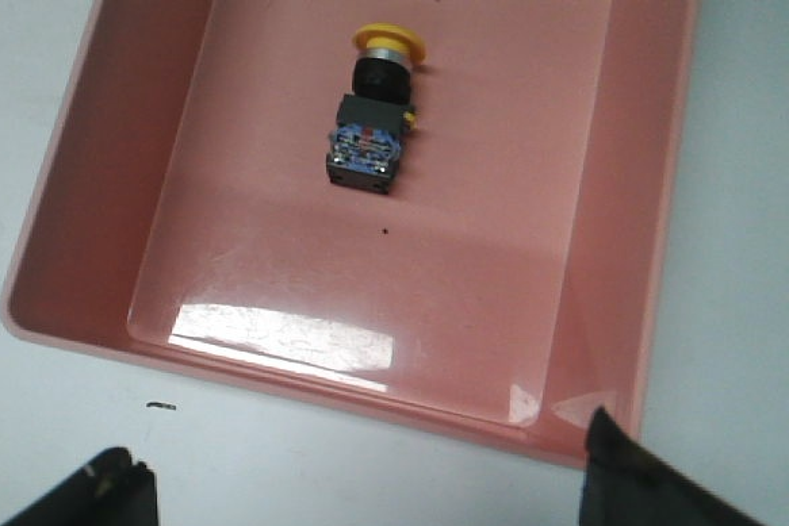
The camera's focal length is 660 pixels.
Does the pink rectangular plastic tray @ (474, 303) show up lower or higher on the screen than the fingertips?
higher
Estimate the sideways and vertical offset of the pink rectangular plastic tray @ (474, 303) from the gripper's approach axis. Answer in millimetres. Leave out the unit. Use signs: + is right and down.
(59, 48)
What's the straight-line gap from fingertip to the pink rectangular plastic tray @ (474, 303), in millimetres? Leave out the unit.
240
